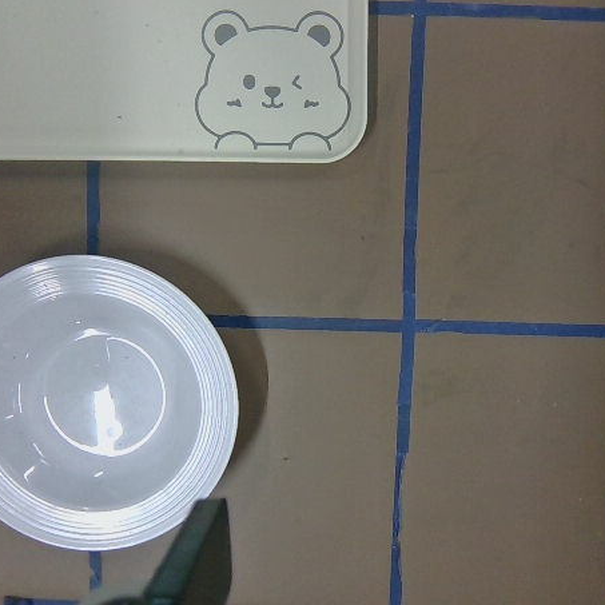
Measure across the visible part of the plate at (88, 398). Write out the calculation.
Actual span ≈ 22.5 cm
Edge pixels: (88, 257), (88, 549)
Span in pixels = 549 - 257 = 292 px
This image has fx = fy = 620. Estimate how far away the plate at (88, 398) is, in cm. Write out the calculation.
Depth = focal length × actual span / span in pixels = 620 × 22.5 / 292 = 47.8 cm
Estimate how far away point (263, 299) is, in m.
0.485
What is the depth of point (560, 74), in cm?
46.9
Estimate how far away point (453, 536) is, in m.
0.506
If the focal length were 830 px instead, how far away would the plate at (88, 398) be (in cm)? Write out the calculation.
Depth = focal length × actual span / span in pixels = 830 × 22.5 / 292 = 64.0 cm
